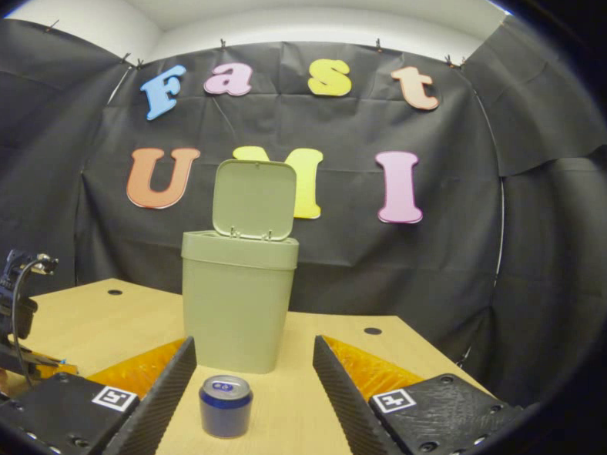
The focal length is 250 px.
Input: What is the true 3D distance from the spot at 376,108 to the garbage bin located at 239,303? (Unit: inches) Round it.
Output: ~38 in
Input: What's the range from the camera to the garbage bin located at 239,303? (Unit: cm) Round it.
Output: Roughly 38 cm.
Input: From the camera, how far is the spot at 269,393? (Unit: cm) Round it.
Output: I'd estimate 34 cm.
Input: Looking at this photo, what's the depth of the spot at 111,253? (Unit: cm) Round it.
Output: Depth: 81 cm.
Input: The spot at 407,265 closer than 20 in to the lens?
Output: No.
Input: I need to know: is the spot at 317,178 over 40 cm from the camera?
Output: Yes.
